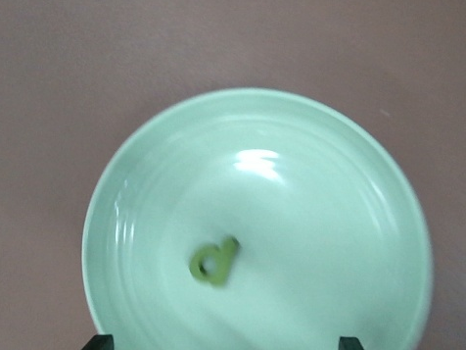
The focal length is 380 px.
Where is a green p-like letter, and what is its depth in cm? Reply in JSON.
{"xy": [212, 261], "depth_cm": 23.5}
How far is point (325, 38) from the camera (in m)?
0.221
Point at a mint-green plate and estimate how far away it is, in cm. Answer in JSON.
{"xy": [345, 220], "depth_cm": 22.2}
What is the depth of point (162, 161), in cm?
22.9
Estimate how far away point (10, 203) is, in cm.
25.8
